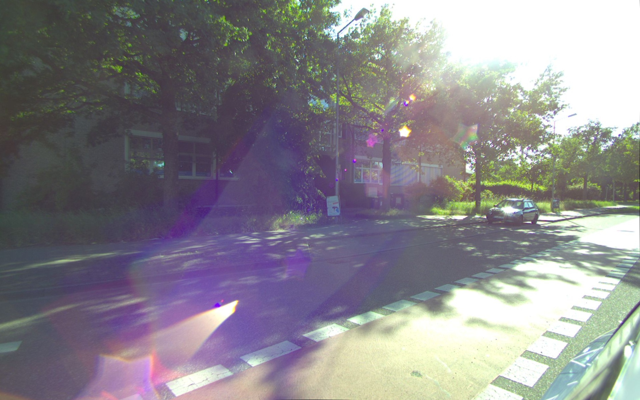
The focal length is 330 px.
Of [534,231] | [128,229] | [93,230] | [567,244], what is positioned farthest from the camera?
[534,231]

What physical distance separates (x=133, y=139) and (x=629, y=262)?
21885mm

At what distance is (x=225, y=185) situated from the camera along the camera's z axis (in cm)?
2080

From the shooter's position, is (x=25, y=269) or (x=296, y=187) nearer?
(x=25, y=269)

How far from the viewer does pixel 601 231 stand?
14276 mm

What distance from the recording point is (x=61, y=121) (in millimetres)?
13066

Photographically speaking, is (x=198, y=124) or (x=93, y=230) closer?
(x=93, y=230)

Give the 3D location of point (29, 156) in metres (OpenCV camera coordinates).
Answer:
(-12.71, -1.70, 14.68)

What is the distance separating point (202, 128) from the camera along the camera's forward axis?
17.5m

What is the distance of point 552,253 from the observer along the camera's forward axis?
8852 mm

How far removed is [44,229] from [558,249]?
13.9m

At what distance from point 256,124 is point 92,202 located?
724 cm

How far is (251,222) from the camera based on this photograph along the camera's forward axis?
1201 cm

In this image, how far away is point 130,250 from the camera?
303 inches

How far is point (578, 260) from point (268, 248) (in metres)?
7.43

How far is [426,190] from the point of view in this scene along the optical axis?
3047cm

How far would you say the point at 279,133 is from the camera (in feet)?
48.4

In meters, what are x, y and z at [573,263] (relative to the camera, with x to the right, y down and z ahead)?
(5.82, 1.47, 7.49)

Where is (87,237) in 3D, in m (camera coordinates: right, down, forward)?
(-5.95, 1.04, 8.63)

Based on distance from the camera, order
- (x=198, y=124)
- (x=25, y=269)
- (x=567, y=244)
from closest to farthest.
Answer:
(x=25, y=269)
(x=567, y=244)
(x=198, y=124)

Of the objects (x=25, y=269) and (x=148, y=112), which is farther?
(x=148, y=112)

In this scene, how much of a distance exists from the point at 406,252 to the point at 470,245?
2.67m

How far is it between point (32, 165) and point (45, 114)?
457 centimetres
